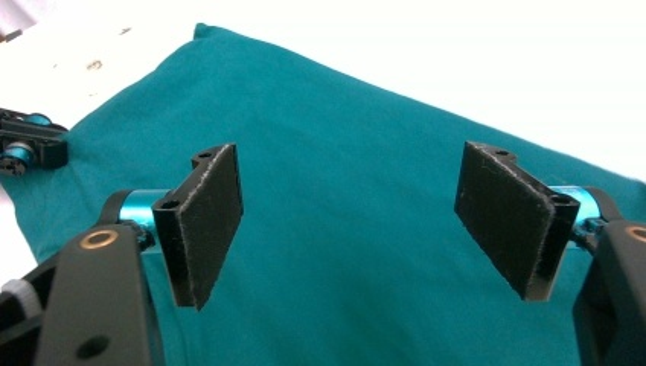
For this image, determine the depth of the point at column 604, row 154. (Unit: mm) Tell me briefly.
About 180 mm.
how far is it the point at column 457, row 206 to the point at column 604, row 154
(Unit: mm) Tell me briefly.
Close to 124 mm.
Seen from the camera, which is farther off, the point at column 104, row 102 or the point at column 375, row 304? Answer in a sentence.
The point at column 104, row 102 is further.
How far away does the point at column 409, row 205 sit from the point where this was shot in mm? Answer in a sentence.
I'd estimate 175 mm.
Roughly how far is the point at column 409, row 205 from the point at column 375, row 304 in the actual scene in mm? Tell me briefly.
approx 54 mm
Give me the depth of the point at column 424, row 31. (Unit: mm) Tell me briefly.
Looks like 274 mm.
